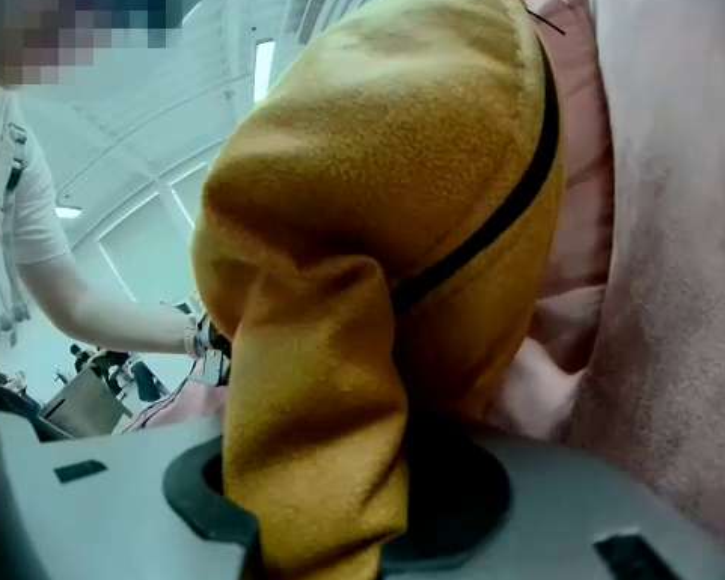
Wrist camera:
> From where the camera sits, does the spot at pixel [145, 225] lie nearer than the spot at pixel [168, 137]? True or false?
false
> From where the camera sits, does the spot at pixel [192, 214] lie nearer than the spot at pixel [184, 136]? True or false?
false
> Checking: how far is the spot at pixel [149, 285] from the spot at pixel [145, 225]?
1.19 meters
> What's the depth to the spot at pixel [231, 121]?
3.13 meters
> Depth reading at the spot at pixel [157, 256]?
3.38 meters
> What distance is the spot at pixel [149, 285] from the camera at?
3.40 meters
